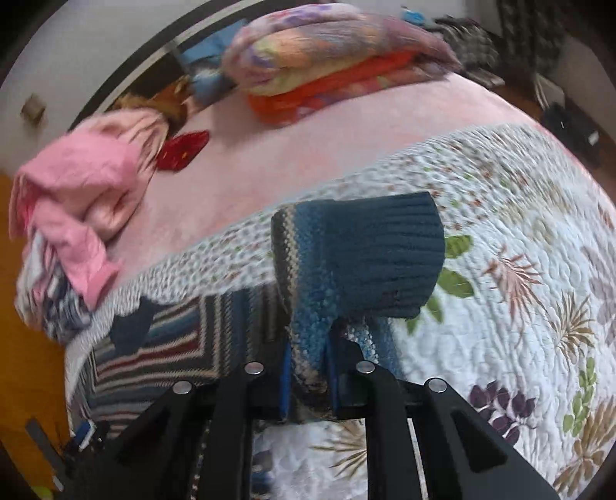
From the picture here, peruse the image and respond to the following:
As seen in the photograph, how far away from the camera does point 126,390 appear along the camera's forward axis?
0.947 feet

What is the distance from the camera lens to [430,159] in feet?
0.932

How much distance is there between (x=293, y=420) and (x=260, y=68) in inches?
21.13

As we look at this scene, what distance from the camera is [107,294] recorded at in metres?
0.453

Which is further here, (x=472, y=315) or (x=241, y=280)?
(x=241, y=280)

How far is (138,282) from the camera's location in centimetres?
40.8

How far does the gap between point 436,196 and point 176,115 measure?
1.048 meters

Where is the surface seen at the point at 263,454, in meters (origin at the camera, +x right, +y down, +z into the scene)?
(-0.049, 0.212, 0.194)

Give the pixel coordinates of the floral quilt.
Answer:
[519, 239]

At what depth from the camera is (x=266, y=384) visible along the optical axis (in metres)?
0.073

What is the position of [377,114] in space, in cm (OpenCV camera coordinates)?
(13.3, -28.2, 37.6)

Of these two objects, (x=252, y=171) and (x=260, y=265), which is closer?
(x=260, y=265)

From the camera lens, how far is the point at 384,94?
0.404 m

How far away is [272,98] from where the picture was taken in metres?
0.433

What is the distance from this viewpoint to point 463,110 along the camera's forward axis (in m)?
0.311

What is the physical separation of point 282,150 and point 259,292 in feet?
0.956

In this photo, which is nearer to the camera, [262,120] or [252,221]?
[252,221]

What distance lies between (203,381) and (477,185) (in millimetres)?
431
